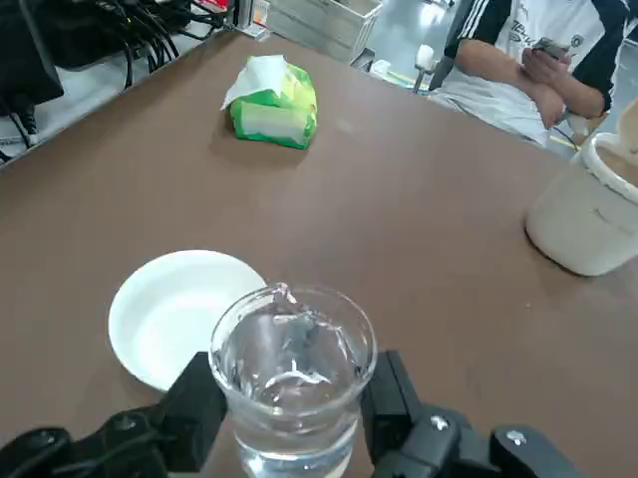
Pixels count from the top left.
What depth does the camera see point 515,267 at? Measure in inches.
It's roughly 19.2 inches from the lens.
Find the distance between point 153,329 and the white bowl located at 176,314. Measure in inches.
Looks like 0.8 inches.
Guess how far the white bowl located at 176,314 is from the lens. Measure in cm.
Estimated at 31.4 centimetres.
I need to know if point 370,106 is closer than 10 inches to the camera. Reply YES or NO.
NO
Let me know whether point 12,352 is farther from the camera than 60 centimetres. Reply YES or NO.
NO
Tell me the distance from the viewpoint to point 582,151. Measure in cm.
Around 46.2 centimetres.
